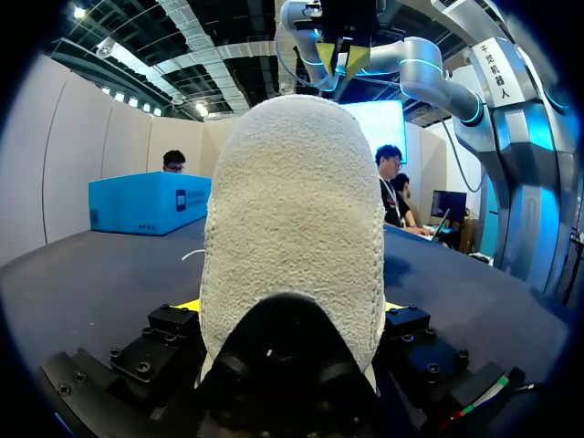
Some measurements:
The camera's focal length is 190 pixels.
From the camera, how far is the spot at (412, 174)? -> 204.6 cm
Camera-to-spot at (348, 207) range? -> 5.9 cm
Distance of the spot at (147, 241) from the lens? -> 31.0 cm
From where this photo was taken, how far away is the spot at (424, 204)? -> 217.2 cm
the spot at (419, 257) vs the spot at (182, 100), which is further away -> The spot at (182, 100)
